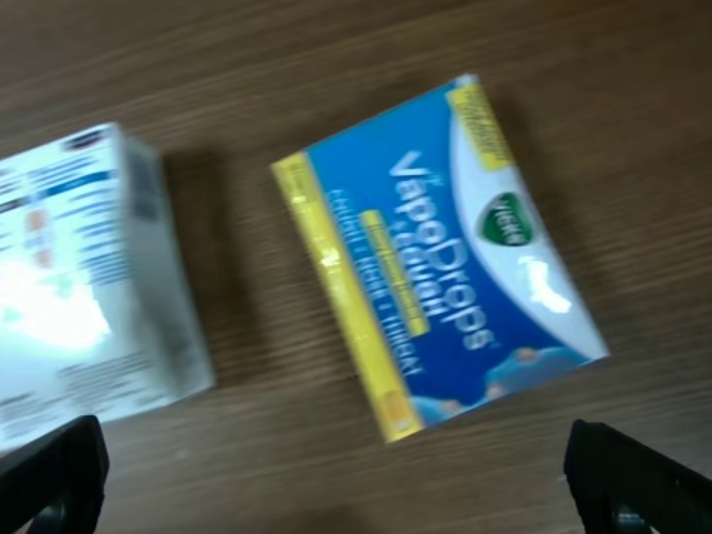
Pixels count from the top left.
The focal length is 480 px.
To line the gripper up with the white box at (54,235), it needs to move 11 cm to the left.
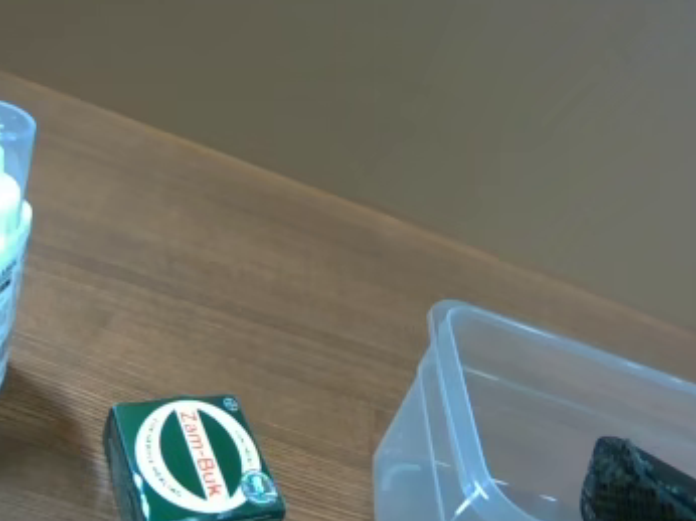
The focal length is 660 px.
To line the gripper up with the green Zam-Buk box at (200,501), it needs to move 3 cm to the left.
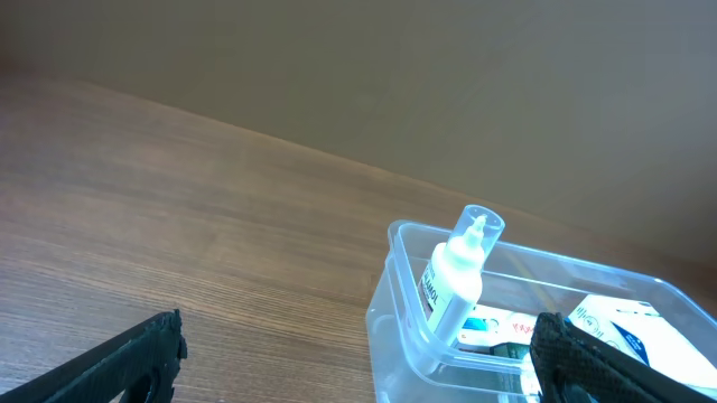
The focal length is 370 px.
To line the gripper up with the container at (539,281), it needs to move 18 cm to the right.
